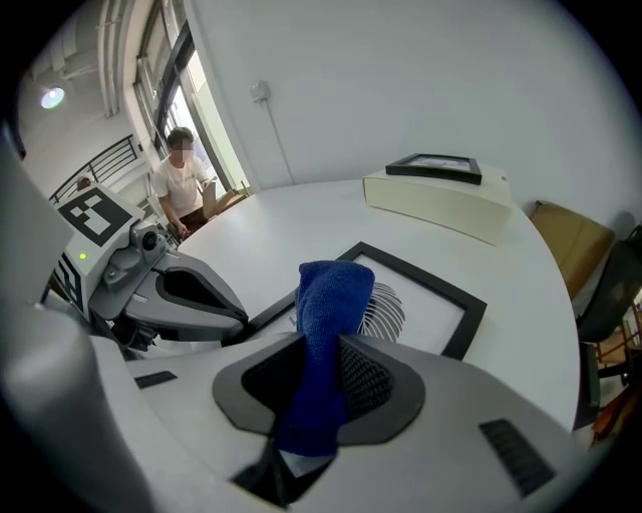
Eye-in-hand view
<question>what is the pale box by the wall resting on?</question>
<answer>the white table</answer>
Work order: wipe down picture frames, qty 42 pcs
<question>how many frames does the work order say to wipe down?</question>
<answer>42 pcs</answer>
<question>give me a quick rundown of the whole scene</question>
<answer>A robot gripper is working over a white round table in a bright room with white walls. There's a black-framed picture on the table, plus a pale box with a smaller frame on it. Another gripper with black-and-white markers is on the left, and a person in a white shirt stands in the background near tall windows.</answer>
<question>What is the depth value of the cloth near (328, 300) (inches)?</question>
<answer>around 4.3 inches</answer>
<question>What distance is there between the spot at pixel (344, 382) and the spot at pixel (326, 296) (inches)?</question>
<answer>around 2.5 inches</answer>
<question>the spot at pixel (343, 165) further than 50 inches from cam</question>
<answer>no</answer>
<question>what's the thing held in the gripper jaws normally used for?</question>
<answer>wiping or drying surfaces</answer>
